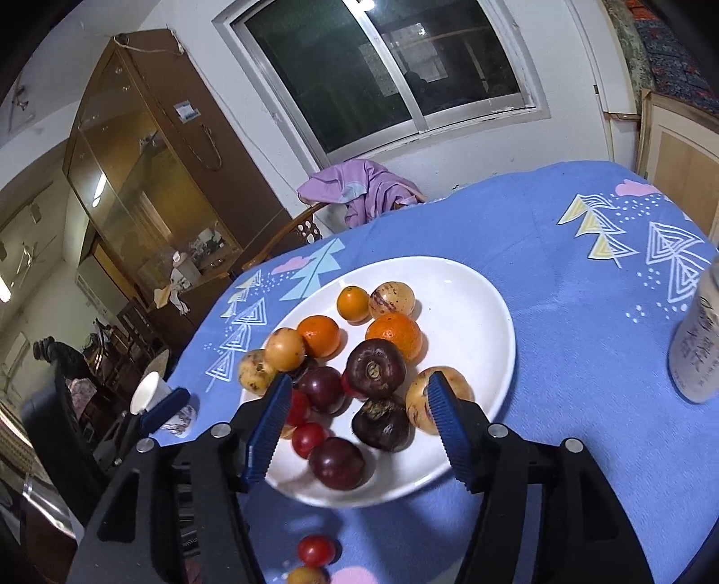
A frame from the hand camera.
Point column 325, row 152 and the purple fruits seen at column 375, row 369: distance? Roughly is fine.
1.41 m
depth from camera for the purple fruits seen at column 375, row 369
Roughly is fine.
0.19 m
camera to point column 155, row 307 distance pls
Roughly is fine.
1.38 m
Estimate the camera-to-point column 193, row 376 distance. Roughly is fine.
0.41 m
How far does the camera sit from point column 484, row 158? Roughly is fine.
0.98 m
